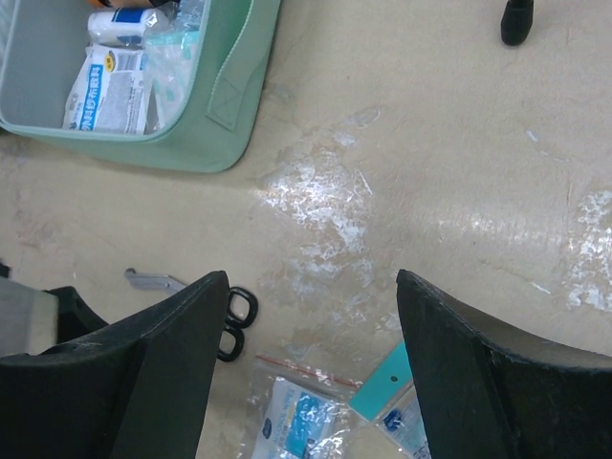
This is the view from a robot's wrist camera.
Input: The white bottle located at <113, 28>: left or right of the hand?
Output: Left, judging by the image.
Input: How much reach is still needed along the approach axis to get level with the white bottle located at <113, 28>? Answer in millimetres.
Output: 286 millimetres.
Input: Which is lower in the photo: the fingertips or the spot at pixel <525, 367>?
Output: The spot at pixel <525, 367> is lower in the photo.
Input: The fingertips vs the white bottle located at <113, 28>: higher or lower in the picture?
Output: In the picture, the fingertips appear lower than the white bottle located at <113, 28>.
